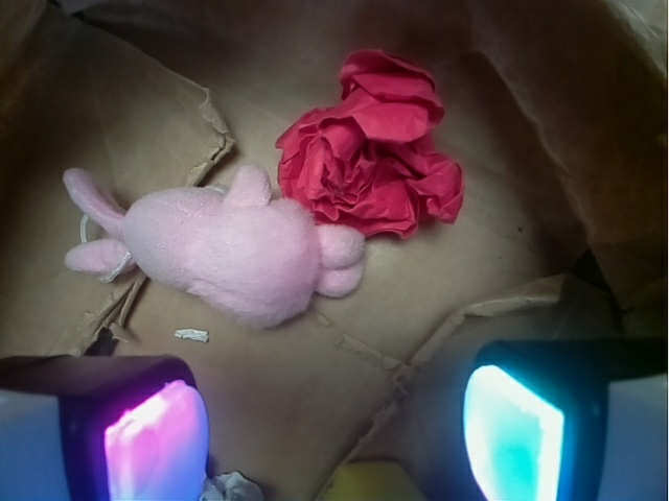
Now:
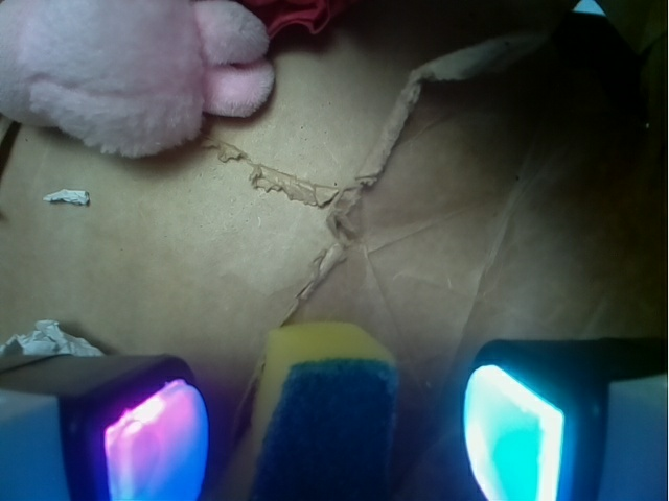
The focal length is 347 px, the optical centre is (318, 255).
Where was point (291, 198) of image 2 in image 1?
[363, 360]
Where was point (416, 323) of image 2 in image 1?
[445, 461]
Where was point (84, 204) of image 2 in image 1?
[204, 341]
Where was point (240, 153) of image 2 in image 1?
[330, 323]
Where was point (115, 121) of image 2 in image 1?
[255, 317]
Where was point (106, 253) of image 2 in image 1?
[216, 378]
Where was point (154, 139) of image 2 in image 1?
[276, 323]
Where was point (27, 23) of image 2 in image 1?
[199, 245]
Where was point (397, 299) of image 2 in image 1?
[433, 442]
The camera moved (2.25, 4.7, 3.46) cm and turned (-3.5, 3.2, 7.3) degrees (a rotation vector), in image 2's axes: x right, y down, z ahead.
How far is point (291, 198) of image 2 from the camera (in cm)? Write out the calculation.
Same point in image 1: (363, 360)
Lens distortion: small
Corrected for the turn = (363, 360) rotated by (3.5, -3.2, -7.3) degrees = (354, 332)
Disparity in y = 332 - 198 = 134 px
Pixels from centre = 332 - 255 = 77 px
Depth = (focal length * move down - pixels from centre * move ahead) / disparity = (347 * 4.7 - 77 * 3.46) / 134 = (1630.9 - 266.42) / 134 = 1364.48 / 134 = 10.2 cm
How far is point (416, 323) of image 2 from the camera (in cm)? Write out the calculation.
Same point in image 1: (445, 461)
Lens distortion: too large to triangulate
Estimated depth ≈ 10.6 cm
